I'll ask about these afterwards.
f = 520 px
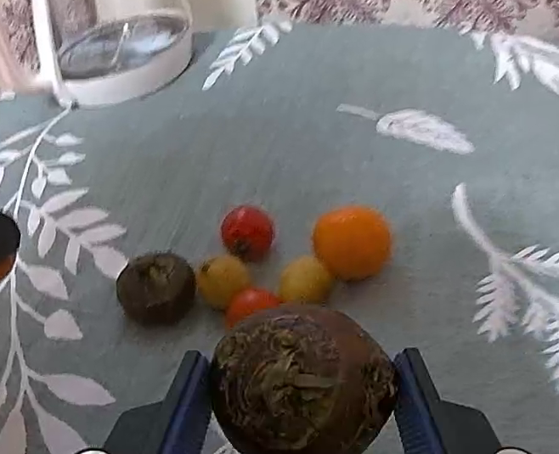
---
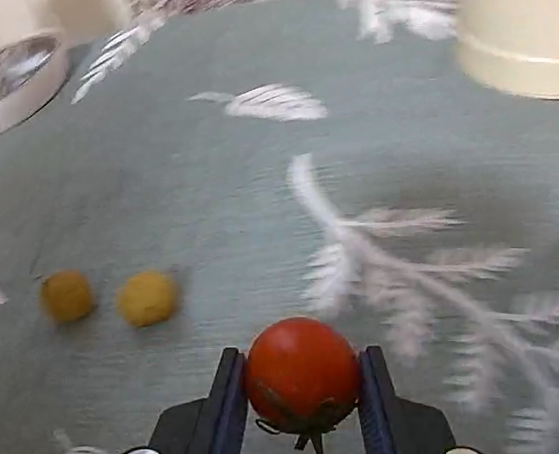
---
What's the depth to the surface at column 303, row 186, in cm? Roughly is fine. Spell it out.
Twenty-eight centimetres
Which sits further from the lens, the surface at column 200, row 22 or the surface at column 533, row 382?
The surface at column 200, row 22
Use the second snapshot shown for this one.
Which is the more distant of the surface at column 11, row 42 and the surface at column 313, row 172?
The surface at column 11, row 42
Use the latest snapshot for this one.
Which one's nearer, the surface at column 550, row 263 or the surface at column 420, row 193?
The surface at column 550, row 263
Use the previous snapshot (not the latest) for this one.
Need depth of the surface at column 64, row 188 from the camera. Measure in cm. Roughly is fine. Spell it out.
Thirty-six centimetres
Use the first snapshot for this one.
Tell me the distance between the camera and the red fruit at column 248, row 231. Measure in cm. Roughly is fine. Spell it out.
Twenty-seven centimetres
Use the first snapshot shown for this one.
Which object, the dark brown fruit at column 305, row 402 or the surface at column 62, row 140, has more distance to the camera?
The surface at column 62, row 140
